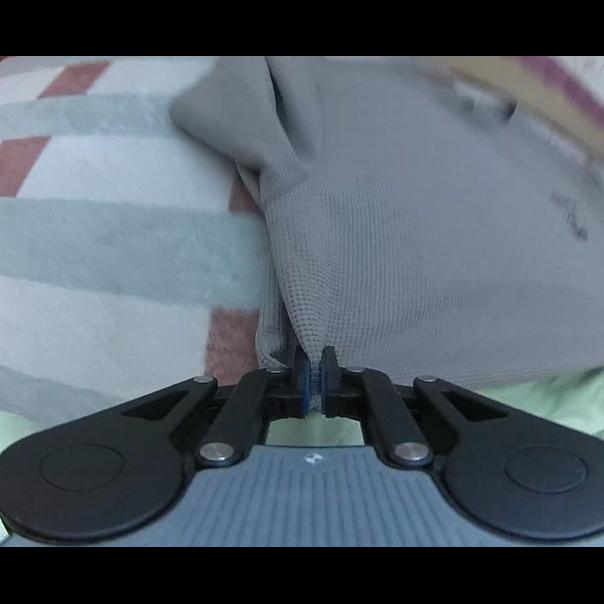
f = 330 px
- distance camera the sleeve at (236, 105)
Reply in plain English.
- I'd say 7.9 inches.
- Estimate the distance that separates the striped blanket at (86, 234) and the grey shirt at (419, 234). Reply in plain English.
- Around 8.6 inches, point to point.
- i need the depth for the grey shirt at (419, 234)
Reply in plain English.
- 8.2 inches or so.
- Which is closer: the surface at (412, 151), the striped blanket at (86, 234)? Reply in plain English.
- Should be the striped blanket at (86, 234).
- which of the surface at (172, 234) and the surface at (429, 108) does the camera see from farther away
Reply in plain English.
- The more distant is the surface at (429, 108).
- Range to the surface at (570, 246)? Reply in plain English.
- About 9.9 inches from the camera.
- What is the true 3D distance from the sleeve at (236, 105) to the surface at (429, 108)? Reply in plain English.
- Straight line: 8.3 inches.
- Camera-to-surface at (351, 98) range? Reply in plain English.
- Looks like 10.2 inches.
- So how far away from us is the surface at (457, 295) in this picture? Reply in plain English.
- Looks like 7.6 inches.
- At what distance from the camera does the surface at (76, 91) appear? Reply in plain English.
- 8.8 inches, roughly.
